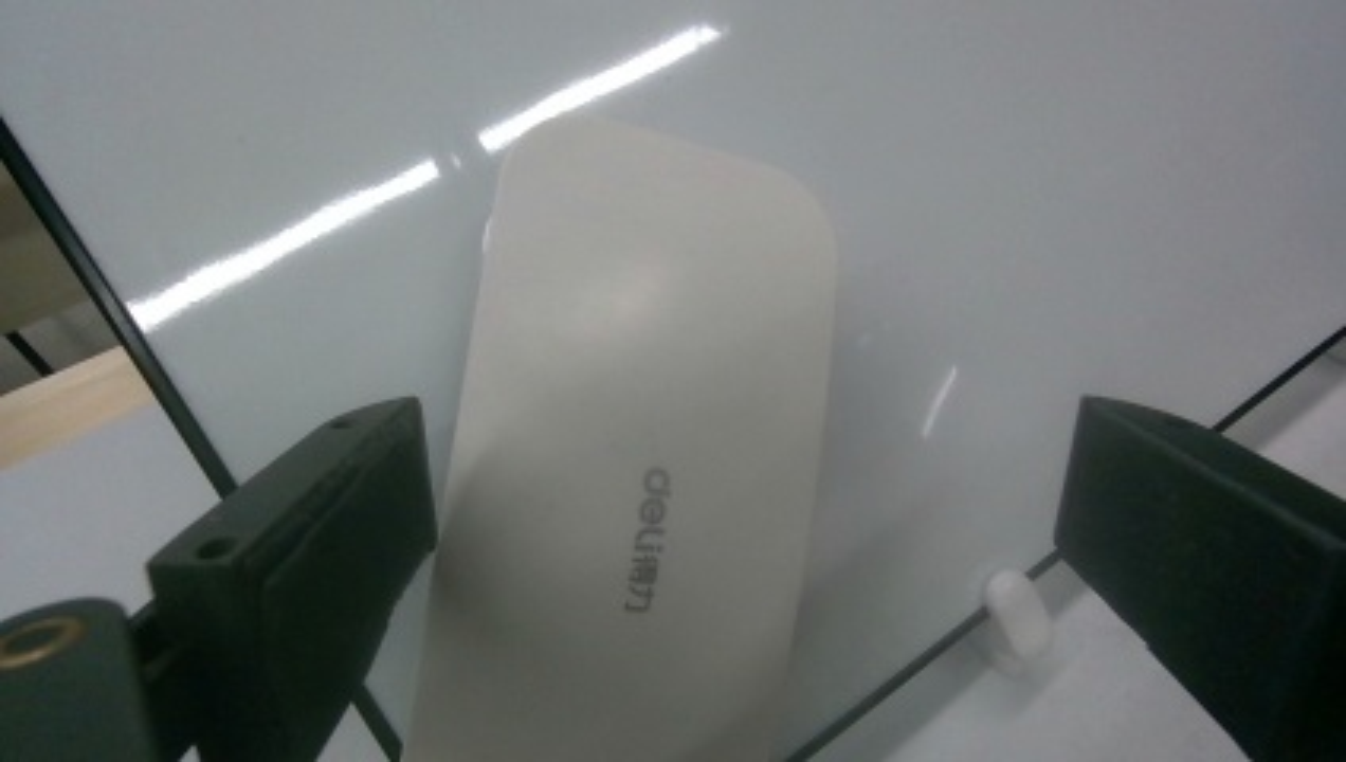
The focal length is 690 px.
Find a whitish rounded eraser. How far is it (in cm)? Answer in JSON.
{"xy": [636, 477], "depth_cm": 11.4}
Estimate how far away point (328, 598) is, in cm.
6.8
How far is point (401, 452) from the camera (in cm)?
8.5
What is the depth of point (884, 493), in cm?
15.5
